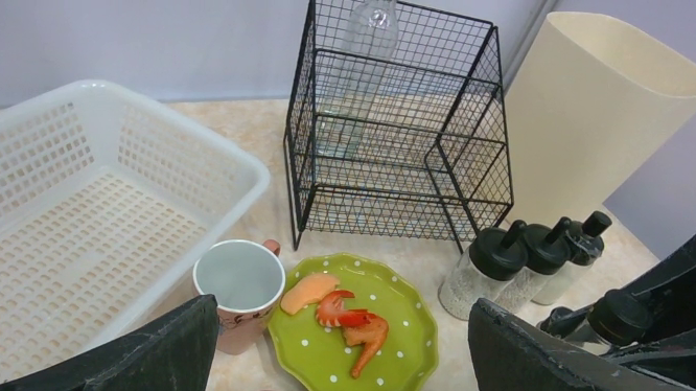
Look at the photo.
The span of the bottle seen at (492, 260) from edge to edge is 5.8cm.
